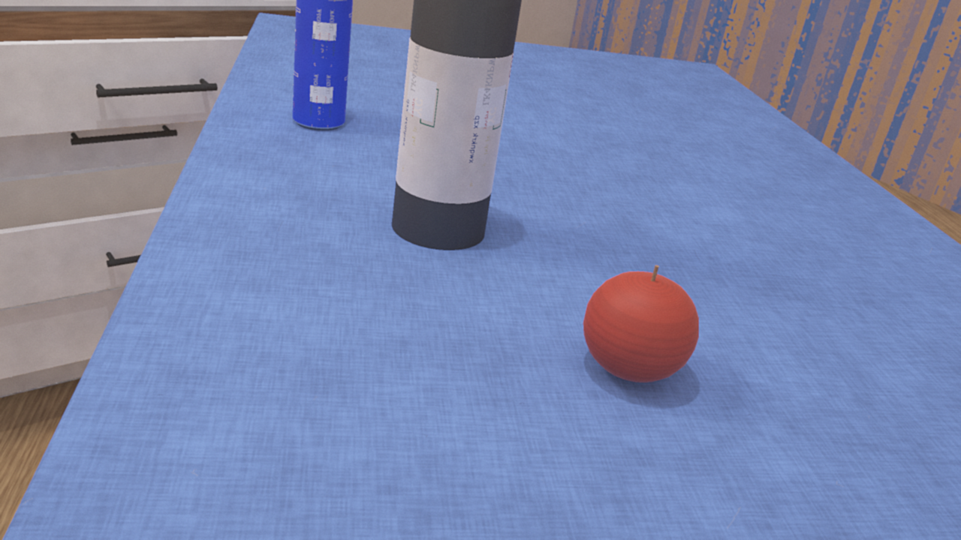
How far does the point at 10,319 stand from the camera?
4.122ft

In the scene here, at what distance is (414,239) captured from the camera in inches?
25.27

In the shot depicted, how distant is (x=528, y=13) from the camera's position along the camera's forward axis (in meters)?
4.21

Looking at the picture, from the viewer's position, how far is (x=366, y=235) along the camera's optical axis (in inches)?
25.40

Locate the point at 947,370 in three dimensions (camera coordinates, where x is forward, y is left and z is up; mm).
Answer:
(588, -330, -71)

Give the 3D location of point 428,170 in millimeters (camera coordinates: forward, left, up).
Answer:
(613, 38, 73)

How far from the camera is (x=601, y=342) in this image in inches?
19.51

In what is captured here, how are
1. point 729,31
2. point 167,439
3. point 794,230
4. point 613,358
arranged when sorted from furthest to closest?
point 729,31 > point 794,230 > point 613,358 > point 167,439

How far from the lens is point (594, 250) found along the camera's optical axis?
680 millimetres

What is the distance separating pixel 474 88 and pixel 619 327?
207 millimetres

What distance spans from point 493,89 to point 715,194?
0.33 m

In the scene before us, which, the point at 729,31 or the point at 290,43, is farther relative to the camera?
the point at 729,31

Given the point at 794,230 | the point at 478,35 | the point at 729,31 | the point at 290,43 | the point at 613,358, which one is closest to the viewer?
the point at 613,358

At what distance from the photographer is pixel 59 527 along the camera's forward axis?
0.36 metres

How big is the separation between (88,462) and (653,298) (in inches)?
12.27

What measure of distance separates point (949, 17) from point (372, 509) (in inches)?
127.30

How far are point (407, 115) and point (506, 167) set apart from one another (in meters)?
0.22

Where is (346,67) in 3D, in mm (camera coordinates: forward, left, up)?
(819, 132, 199)

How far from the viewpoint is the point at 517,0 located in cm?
57.6

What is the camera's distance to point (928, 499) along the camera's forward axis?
0.46 metres

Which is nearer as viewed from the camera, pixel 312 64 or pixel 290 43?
pixel 312 64

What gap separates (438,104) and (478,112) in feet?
0.10

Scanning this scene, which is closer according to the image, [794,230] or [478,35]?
[478,35]
